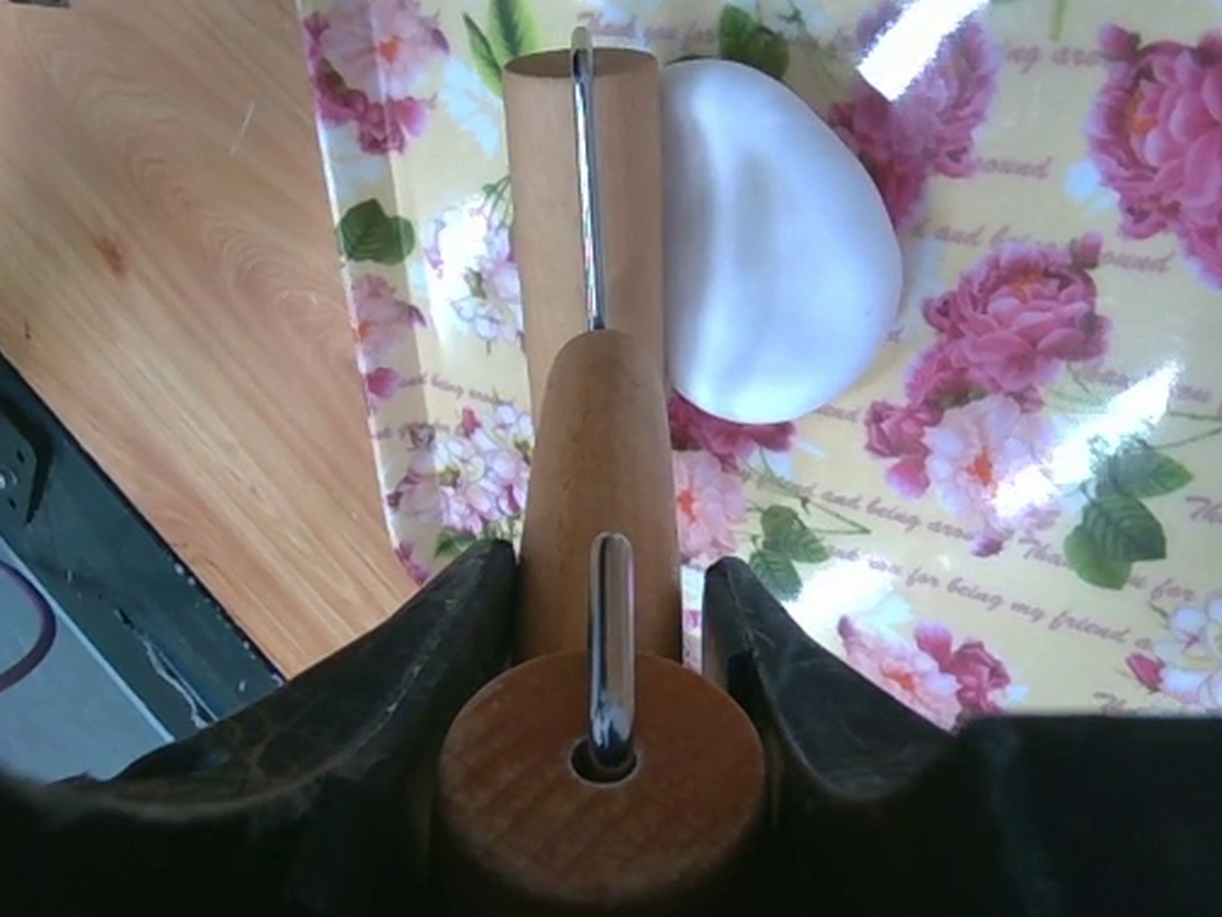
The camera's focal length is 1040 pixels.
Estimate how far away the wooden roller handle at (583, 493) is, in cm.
14.5
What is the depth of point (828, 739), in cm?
8.3
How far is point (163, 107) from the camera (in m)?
0.33
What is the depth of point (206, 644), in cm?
46.4
